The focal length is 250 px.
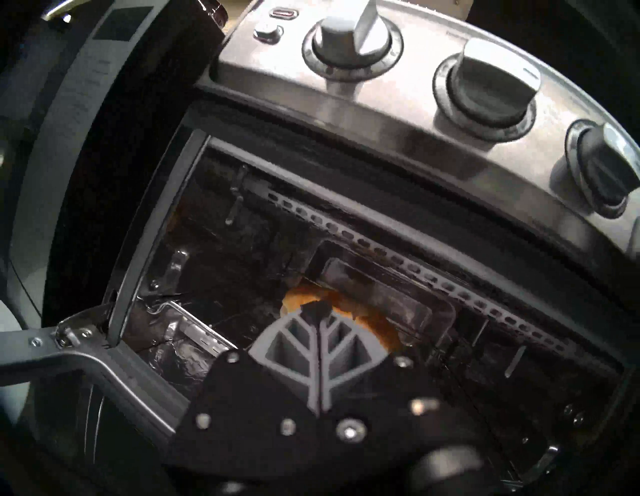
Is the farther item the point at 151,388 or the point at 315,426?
the point at 151,388

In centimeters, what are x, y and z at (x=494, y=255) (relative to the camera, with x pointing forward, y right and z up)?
(10.8, 8.5, -0.6)

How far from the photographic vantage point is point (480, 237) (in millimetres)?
109

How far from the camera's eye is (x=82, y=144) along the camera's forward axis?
0.116 m

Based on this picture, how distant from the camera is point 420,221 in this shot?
0.116 m

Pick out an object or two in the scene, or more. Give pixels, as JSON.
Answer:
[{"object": "bagel", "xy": [381, 329]}]

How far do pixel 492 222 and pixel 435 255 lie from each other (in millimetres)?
31

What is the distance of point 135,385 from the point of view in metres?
0.126

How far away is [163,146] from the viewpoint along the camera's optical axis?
6.26 inches

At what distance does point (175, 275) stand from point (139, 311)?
0.114 ft

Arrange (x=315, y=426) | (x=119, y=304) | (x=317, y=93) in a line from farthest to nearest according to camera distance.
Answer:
(x=119, y=304) > (x=317, y=93) > (x=315, y=426)

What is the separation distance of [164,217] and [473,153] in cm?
17.3

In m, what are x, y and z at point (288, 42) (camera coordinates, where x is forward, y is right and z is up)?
(0.117, -0.015, 0.107)

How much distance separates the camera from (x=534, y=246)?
0.101 metres

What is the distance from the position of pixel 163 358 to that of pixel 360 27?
0.263m

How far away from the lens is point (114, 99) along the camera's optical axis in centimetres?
11.9

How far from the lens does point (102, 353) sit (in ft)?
0.429

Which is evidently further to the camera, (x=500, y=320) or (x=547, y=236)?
(x=500, y=320)
